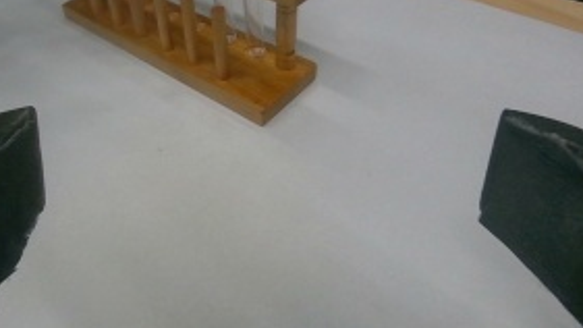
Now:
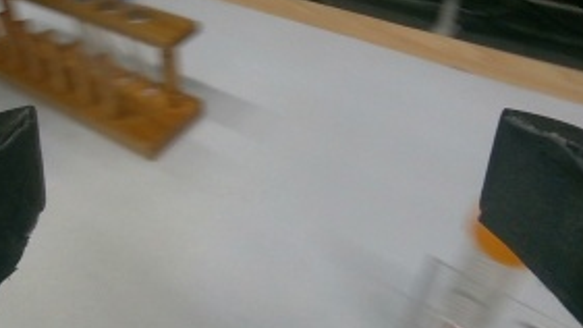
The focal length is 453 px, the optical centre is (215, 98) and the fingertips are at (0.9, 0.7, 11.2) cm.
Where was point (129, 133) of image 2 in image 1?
[238, 96]
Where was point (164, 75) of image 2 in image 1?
[278, 34]
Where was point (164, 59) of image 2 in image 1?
[280, 15]
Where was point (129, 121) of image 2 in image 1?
[238, 82]
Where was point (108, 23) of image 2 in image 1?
out of view
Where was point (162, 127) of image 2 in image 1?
[273, 90]
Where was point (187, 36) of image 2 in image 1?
out of view
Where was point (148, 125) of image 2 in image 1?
[258, 87]
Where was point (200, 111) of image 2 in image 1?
[313, 74]
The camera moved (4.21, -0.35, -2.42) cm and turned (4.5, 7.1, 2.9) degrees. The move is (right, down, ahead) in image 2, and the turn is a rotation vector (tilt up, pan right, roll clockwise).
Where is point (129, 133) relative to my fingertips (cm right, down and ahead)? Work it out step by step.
Match in image 1: (238, 96)
Lens distortion: small
Corrected for the turn = (238, 96) rotated by (-4.5, -7.1, -2.9) degrees = (183, 132)
Shift in x = 183 − 129 = 54 px
Pixels from centre = 183 − 215 = -32 px
Depth = (focal length × move right − pixels from centre × move ahead) ÷ shift = (453 × 4.21 − (-32) × (-2.42)) ÷ 54 = (1907.13 − 77.44) ÷ 54 = 1829.69 ÷ 54 = 33.9 cm
Right of the camera = (x − centre x) × depth ÷ focal length = (129 − 215) × 33.9 ÷ 453 = -6.4 cm
Down from the camera = (y − centre y) × depth ÷ focal length = (133 − 98) × 33.9 ÷ 453 = 2.6 cm
Offset = (right, down, depth) − fingertips = (-6.4, 2.6, 33.9) − (0.9, 0.7, 11.2) = (-7.3, 1.9, 22.7) cm
Between the fingers? no
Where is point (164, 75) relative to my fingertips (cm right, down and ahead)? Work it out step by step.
Match in image 1: (278, 34)
Lens distortion: small
Corrected for the turn = (278, 34) rotated by (-4.5, -7.1, -2.9) degrees = (219, 69)
Shift in x = 219 − 164 = 55 px
Pixels from centre = 219 − 215 = 4 px
Depth = (focal length × move right − pixels from centre × move ahead) ÷ shift = (453 × 4.21 − 4 × (-2.42)) ÷ 55 = (1907.13 − (-9.68)) ÷ 55 = 1916.81 ÷ 55 = 34.9 cm
Right of the camera = (x − centre x) × depth ÷ focal length = (164 − 215) × 34.9 ÷ 453 = -3.9 cm
Down from the camera = (y − centre y) × depth ÷ focal length = (75 − 98) × 34.9 ÷ 453 = -1.8 cm
Offset = (right, down, depth) − fingertips = (-3.9, -1.8, 34.9) − (0.9, 0.7, 11.2) = (-4.8, -2.5, 23.7) cm
Between the fingers? no
